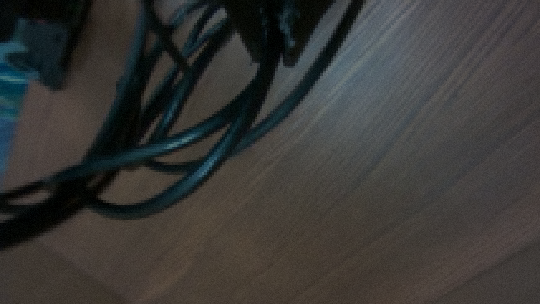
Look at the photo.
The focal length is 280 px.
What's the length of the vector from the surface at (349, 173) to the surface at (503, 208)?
22.5 centimetres.
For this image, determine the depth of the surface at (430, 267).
47.3 centimetres.
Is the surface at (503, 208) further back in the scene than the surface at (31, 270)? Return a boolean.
False
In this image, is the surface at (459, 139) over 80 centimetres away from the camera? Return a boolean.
False
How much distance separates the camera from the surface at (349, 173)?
43.6 centimetres.
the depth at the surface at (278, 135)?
43.5 centimetres.
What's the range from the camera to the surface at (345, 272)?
51.1 centimetres.
